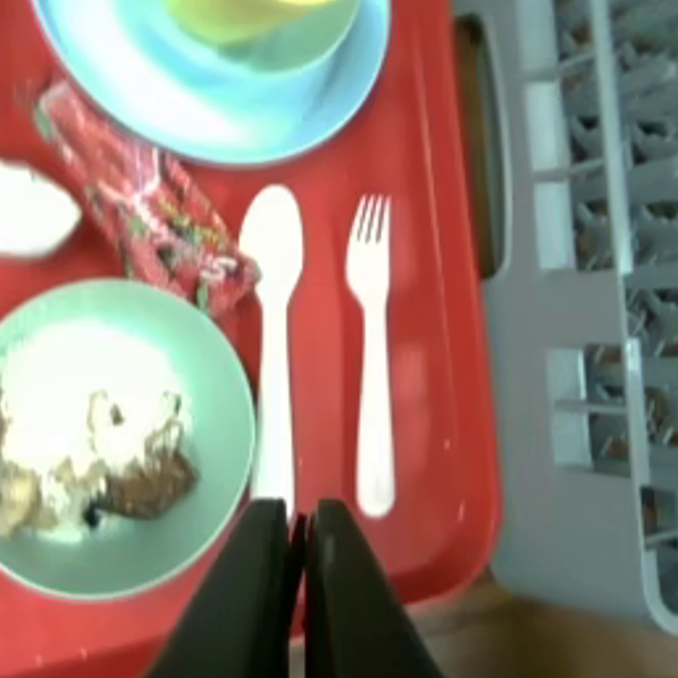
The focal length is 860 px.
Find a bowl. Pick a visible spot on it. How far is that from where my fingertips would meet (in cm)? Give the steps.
Where the fingertips would meet: pixel (295, 541), depth ≈ 9.5 cm
Bowl: pixel (106, 566), depth ≈ 34.4 cm
Ahead = object depth - fingertip depth = 34.4 - 9.5 = 24.9 cm
Right of the fingertips ≈ -7.9 cm
Down from the fingertips ≈ 9.8 cm
Straight-line distance = √(ahead² + right² + down²) = √(24.9² + (-7.9)² + 9.8²) = 27.9 cm
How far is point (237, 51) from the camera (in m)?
0.375
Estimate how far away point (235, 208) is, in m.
0.411
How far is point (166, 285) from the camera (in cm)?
38.5
